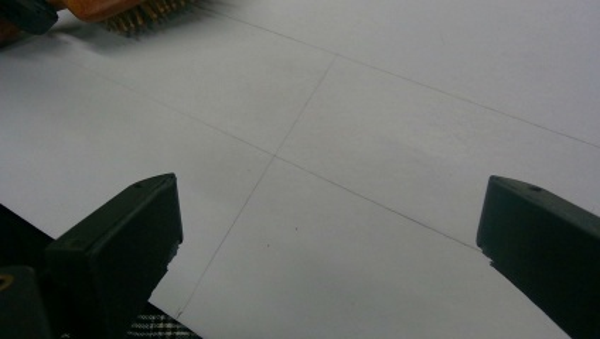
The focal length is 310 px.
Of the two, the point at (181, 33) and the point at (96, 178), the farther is the point at (181, 33).
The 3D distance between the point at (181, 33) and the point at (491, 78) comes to 23.7 cm.
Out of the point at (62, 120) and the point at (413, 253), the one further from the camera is the point at (62, 120).
